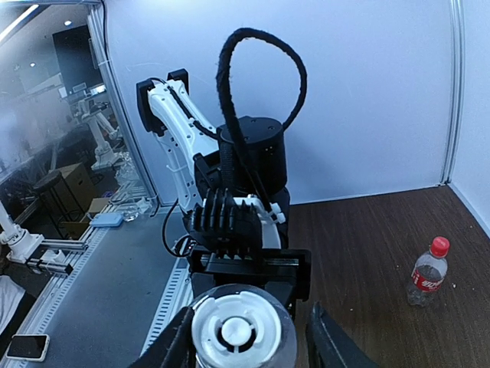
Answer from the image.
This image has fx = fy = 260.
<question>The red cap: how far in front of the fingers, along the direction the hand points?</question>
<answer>Approximately 193 mm</answer>
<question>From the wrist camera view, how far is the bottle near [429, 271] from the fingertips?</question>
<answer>Approximately 405 mm</answer>
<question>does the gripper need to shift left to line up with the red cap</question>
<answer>No</answer>
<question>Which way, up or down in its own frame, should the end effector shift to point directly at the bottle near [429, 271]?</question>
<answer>Down</answer>
